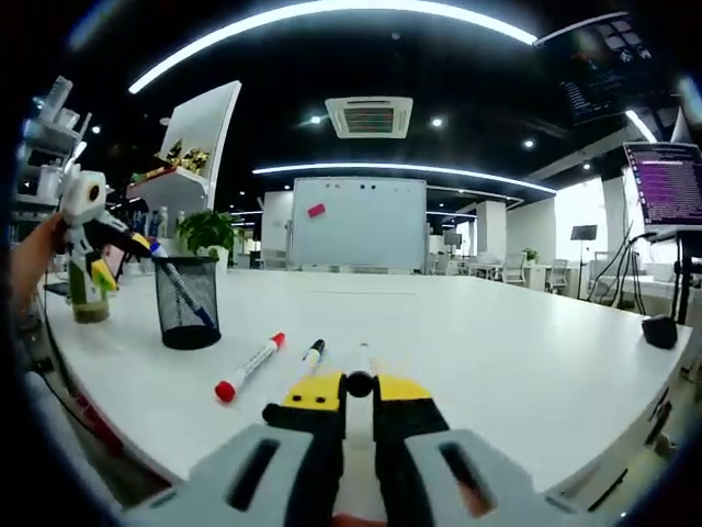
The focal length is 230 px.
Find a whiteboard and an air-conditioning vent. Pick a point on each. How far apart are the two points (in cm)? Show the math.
Whiteboard: pixel (353, 223), depth ≈ 146.7 cm
Air-conditioning vent: pixel (370, 115), depth ≈ 230.2 cm
Gap in the image plane ≈ 146.9 cm
Depth gap = 230.2 - 146.7 = 83.5 cm
Total distance = √(gap in the image plane² + depth gap²) = √(146.9² + 83.5²) = 169.0 cm
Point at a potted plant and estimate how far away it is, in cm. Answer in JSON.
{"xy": [205, 232], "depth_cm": 84.1}
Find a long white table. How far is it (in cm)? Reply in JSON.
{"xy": [494, 340], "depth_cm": 24.7}
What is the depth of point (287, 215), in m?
5.067
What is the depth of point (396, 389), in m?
0.089
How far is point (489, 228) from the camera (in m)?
5.749
